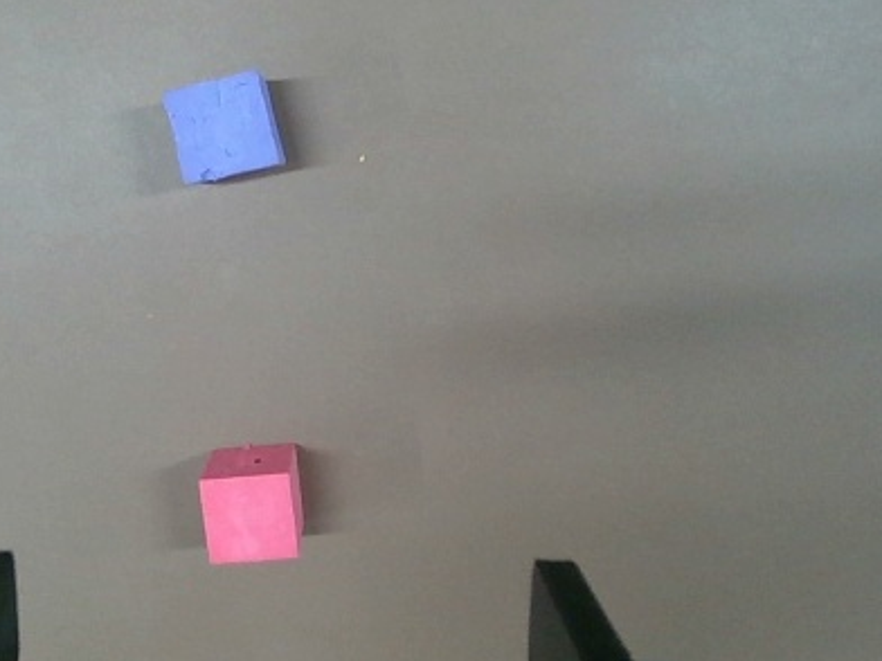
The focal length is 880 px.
In the camera view, which side of the red-pink block at (250, 500), left or right, faces away from the gripper? Format: JSON
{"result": "left"}
After a horizontal flip of this photo, the gripper would be on which side of the red-pink block at (250, 500): left or right? Format: JSON
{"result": "left"}
